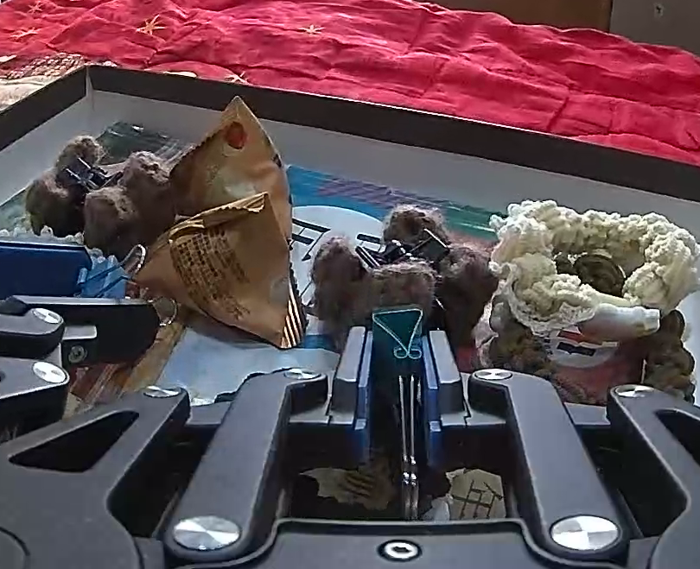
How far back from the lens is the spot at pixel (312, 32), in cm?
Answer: approximately 44.0 centimeters
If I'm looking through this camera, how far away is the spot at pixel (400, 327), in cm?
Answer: approximately 13.2 centimeters
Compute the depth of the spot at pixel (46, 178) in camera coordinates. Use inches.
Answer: approximately 8.7 inches
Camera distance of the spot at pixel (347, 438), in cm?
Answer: approximately 9.4 centimeters
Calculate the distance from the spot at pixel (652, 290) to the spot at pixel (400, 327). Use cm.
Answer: approximately 9.1 centimeters
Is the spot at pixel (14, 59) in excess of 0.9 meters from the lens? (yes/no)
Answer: no
